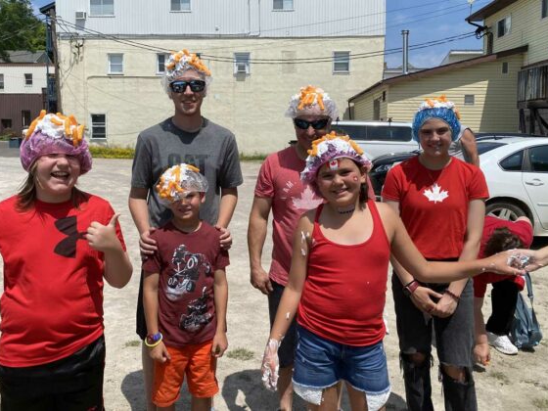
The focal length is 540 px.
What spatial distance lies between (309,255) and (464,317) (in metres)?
0.98

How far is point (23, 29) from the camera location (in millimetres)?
70345

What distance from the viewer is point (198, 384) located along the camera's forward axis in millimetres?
2859

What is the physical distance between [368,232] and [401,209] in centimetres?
51

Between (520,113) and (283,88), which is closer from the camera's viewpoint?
(520,113)

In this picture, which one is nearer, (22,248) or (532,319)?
(22,248)

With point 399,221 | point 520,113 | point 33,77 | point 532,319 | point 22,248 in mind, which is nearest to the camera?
point 22,248

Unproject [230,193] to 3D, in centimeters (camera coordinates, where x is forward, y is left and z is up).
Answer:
(317, 26, 7)

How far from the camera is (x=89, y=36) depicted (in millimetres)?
29017

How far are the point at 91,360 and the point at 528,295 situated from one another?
12.4ft

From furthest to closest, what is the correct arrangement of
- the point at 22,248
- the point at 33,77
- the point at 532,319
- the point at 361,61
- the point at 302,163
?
the point at 33,77
the point at 361,61
the point at 532,319
the point at 302,163
the point at 22,248

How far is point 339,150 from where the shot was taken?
8.12 ft

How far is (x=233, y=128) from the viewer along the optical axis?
29.4m

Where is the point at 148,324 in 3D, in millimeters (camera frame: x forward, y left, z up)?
(2772, 656, -621)

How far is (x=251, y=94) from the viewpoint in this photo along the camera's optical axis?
29130 millimetres

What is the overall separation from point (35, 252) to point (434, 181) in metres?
2.00

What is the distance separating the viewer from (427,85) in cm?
2182

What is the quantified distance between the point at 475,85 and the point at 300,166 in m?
20.7

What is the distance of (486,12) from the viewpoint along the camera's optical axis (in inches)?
959

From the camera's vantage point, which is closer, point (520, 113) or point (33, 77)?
point (520, 113)

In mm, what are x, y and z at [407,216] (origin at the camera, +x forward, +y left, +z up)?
(2925, -723, -61)

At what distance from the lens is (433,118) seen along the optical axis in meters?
2.91

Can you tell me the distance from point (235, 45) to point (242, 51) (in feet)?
1.66
